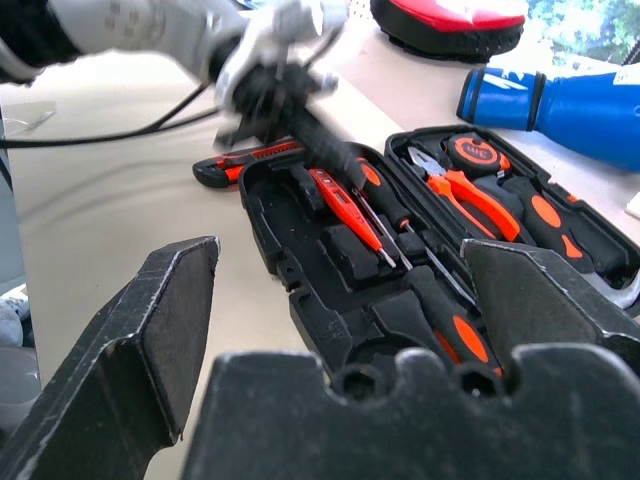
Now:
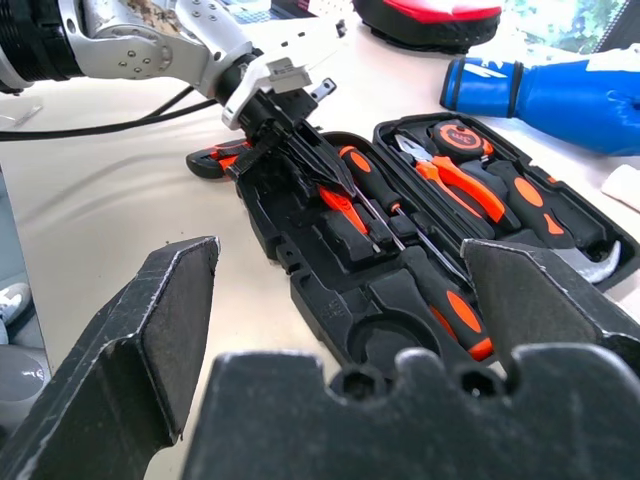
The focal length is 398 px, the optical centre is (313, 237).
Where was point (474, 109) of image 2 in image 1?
[492, 122]
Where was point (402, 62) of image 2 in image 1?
[419, 71]
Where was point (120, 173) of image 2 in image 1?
[126, 180]
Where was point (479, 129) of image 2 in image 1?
[496, 143]
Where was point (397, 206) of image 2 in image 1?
[406, 222]
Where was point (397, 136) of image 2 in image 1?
[410, 148]
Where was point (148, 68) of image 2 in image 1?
moved
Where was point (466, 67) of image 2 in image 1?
[485, 78]
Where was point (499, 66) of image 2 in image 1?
[520, 77]
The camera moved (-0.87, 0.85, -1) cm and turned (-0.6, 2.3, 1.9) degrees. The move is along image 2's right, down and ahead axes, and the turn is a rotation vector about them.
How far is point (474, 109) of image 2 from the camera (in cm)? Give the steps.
Same point in image 1: (492, 122)
Lens distortion: small
Corrected for the turn = (492, 122) rotated by (0.6, -2.3, -1.9) degrees = (470, 114)
Parallax in y = 114 - 109 = 5 px, too small to triangulate
Depth by eye: about 46.5 cm
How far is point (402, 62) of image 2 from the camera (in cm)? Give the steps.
Same point in image 1: (419, 71)
Lens distortion: small
Corrected for the turn = (419, 71) rotated by (0.6, -2.3, -1.9) degrees = (397, 65)
Parallax in x = 397 - 402 = -5 px, too small to triangulate
Depth by eye: about 55.9 cm
